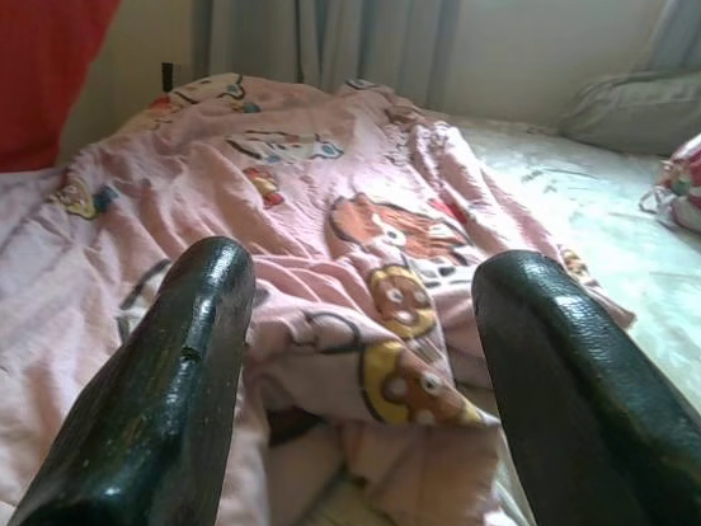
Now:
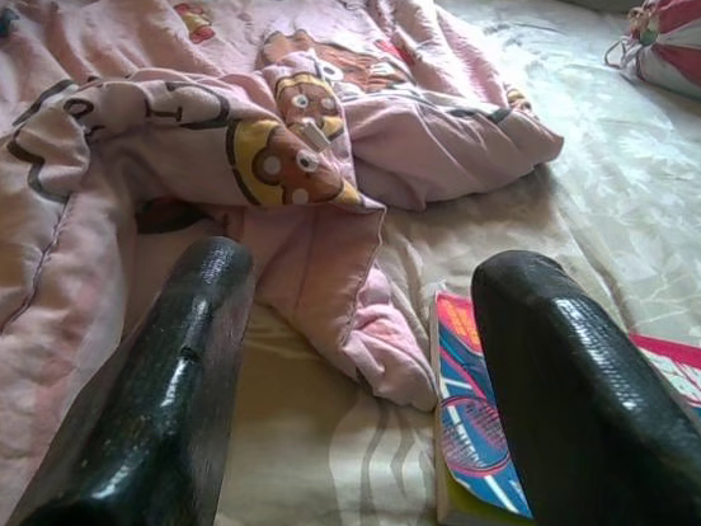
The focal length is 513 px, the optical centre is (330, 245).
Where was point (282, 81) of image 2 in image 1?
[375, 274]
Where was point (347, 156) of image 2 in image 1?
[442, 350]
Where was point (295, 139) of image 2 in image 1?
[415, 358]
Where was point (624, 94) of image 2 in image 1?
[667, 243]
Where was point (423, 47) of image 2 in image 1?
[474, 206]
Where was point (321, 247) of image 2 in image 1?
[439, 459]
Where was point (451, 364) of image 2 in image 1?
out of view
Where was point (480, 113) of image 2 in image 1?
hidden
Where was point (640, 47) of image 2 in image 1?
[674, 197]
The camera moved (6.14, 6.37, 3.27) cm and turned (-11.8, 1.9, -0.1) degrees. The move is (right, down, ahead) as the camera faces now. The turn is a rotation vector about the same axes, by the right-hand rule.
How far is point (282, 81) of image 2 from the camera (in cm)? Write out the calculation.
In image 1: (375, 274)
Lens distortion: small
With the camera's turn undone = (375, 274) rotated by (11.8, -1.9, 0.1) degrees = (358, 168)
Shift in y = 168 - 81 = 87 px
Pixels from centre = 168 - 245 = -77 px
Depth = (focal length × move down - pixels from centre × move ahead) / shift = (513 × 6.37 - (-77) × 3.27) / 87 = (3267.81 - (-251.79)) / 87 = 3519.6 / 87 = 40.5 cm
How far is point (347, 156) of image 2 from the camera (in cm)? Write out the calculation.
In image 1: (442, 350)
Lens distortion: small
With the camera's turn undone = (442, 350) rotated by (11.8, -1.9, 0.1) degrees = (422, 243)
Shift in y = 243 - 156 = 87 px
Pixels from centre = 243 - 245 = -2 px
Depth = (focal length × move down - pixels from centre × move ahead) / shift = (513 × 6.37 - (-2) × 3.27) / 87 = (3267.81 - (-6.54)) / 87 = 3274.35 / 87 = 37.6 cm
